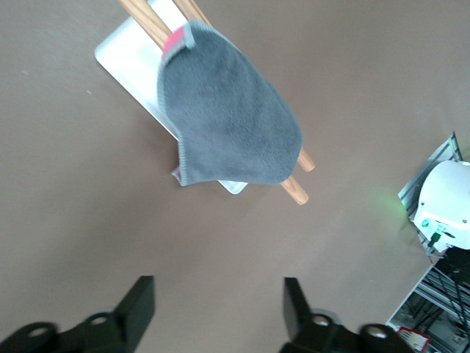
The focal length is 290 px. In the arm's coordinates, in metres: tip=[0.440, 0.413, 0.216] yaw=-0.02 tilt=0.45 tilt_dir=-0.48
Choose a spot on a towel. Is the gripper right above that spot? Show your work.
Towel: pixel (239, 132)
Going straight down, the gripper lands at: (159, 185)
Gap right in the picture ~ 0.052 m
Gap up in the picture ~ 0.076 m
Picture right, in the arm's axes = (cos(yaw), sin(yaw)) = (cos(-0.02), sin(-0.02)) = (1.000, -0.020)
Picture up, in the arm's axes = (-sin(yaw), cos(yaw)) = (0.020, 1.000)
Move = gap right * picture right + gap up * picture up = 0.052 * (1.000, -0.020) + 0.076 * (0.020, 1.000) = (0.054, 0.075) m
Goal = tip + move = (0.440, 0.413) + (0.054, 0.075) = (0.494, 0.488) m
Length of the move = sqrt(0.054**2 + 0.075**2) = 0.092 m
Lined up (within 0.02 m)? 0.092 >= 0.02, so no
